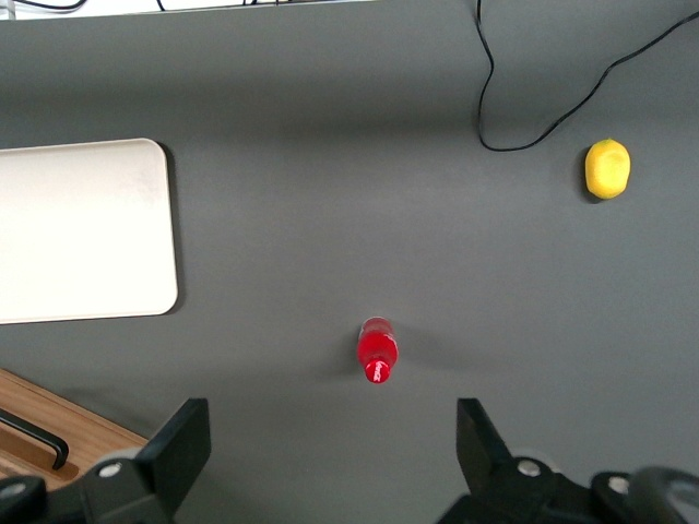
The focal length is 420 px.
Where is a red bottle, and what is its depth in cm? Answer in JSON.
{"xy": [378, 350], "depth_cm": 48.7}
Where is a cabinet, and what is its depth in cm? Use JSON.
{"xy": [64, 432], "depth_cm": 58.9}
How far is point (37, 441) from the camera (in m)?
0.552
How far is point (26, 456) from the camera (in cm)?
52.5
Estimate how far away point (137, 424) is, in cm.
66.1
